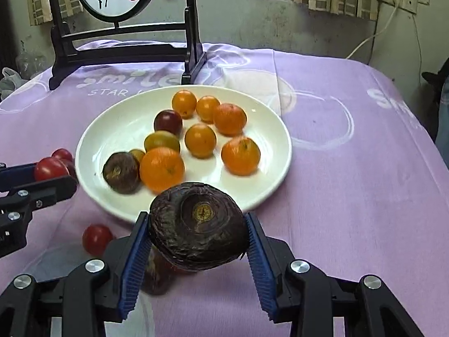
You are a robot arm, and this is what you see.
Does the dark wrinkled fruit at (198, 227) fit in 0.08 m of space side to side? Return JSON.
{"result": true}
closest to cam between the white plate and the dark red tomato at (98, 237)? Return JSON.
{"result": "dark red tomato"}
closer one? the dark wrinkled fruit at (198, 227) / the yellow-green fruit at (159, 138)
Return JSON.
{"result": "dark wrinkled fruit"}
